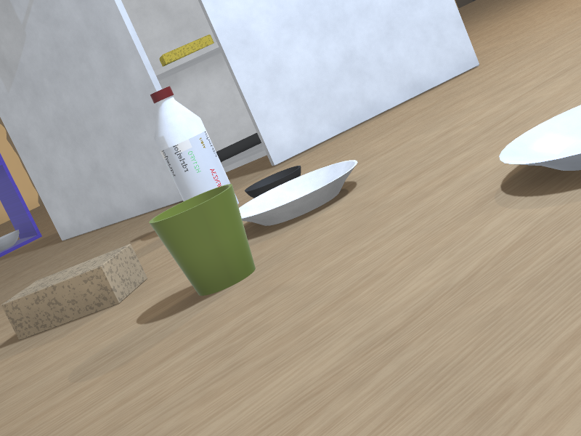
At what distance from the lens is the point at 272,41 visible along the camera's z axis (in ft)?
4.646

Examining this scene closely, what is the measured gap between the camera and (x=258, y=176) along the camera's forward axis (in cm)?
139.9

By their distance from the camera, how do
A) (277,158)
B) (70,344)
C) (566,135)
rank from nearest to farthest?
(566,135) < (70,344) < (277,158)

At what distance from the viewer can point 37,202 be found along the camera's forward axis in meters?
4.035

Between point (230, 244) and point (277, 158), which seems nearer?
point (230, 244)

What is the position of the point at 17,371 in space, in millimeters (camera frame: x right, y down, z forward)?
(-244, 137, 758)

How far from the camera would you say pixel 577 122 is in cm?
69.0

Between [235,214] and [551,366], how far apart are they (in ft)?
1.359

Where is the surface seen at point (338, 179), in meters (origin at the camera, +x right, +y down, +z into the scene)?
(0.050, -0.040, 0.879)

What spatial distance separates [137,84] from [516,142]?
0.915 meters

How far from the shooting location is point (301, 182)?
1.000 metres

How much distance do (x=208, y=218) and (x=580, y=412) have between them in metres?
0.441

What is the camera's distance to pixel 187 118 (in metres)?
1.148

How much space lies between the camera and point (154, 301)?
2.611 feet

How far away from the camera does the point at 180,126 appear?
1138 mm

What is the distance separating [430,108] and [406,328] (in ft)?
2.874

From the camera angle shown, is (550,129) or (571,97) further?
(571,97)
